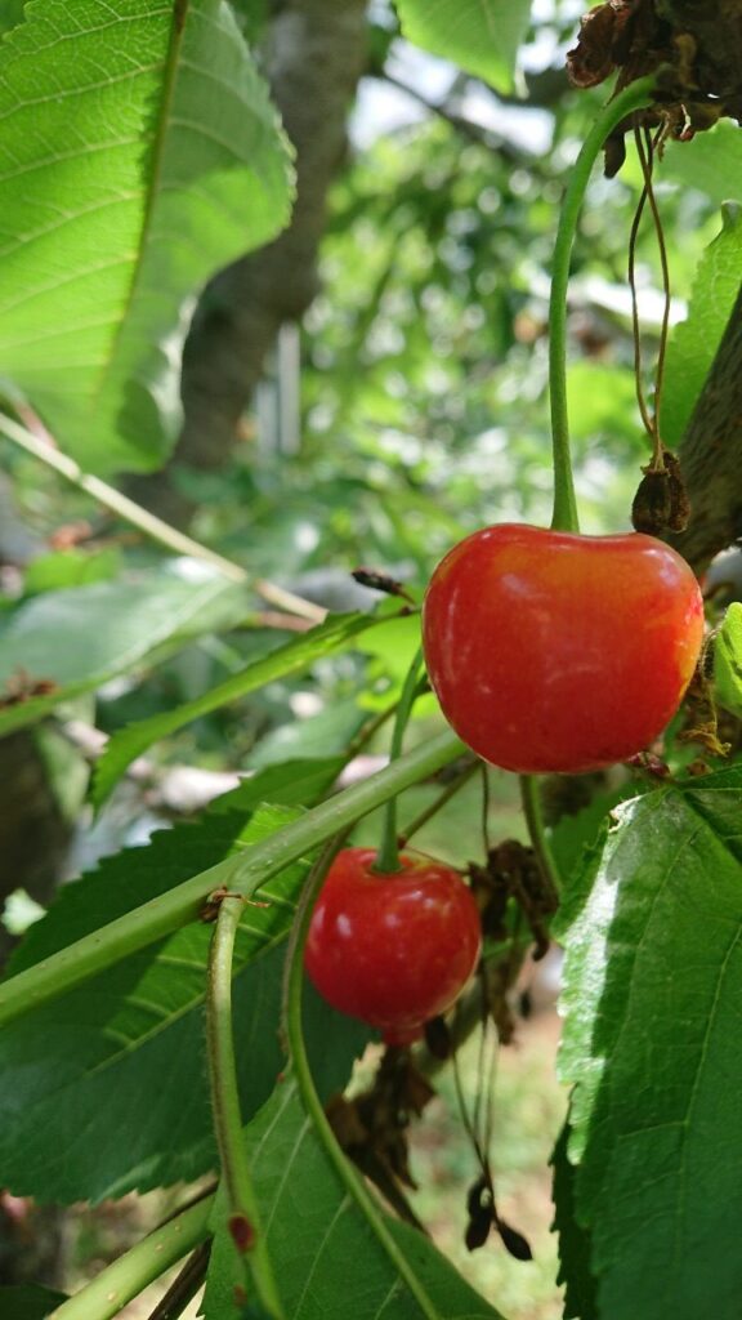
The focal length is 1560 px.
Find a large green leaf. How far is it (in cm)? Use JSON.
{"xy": [224, 694], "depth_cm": 18.4}
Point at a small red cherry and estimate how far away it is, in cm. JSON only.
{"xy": [392, 940], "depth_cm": 16.3}
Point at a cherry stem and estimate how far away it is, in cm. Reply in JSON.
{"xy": [562, 285], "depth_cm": 13.7}
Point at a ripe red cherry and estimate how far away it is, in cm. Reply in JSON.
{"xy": [561, 645], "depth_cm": 13.1}
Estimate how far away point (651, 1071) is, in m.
0.128
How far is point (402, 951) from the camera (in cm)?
16.2
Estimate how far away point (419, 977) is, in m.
0.163
